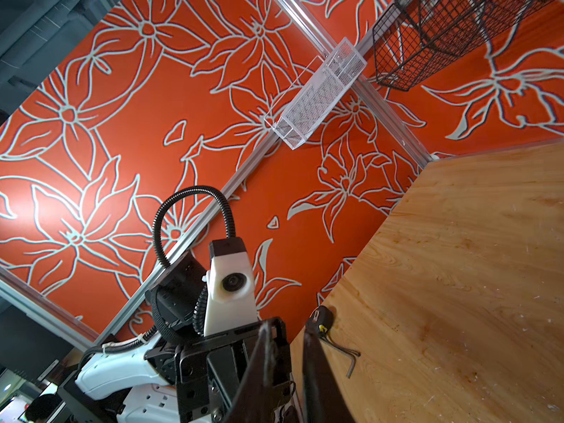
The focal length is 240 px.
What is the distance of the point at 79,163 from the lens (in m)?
0.640

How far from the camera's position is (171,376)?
12.03 inches

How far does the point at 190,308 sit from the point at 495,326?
0.414 metres

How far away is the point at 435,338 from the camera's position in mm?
388

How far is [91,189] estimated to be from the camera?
0.649 m

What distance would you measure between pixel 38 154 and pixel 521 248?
41.63 inches

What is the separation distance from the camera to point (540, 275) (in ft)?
1.071

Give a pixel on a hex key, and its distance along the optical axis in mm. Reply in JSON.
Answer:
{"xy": [351, 368], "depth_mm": 481}

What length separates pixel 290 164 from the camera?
2.396 feet

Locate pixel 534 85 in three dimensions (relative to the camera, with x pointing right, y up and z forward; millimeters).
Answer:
(474, 222, 423)

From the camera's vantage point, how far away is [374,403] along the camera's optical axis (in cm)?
40.2

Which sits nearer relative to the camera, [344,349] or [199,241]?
[344,349]

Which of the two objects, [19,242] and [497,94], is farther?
[19,242]

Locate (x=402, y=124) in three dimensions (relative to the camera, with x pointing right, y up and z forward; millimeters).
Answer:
(391, 266, 748)

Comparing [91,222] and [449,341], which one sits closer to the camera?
[449,341]

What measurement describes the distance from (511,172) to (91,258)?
3.365 ft

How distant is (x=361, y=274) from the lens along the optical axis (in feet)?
2.149

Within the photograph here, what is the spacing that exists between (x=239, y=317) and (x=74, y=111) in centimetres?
73.3
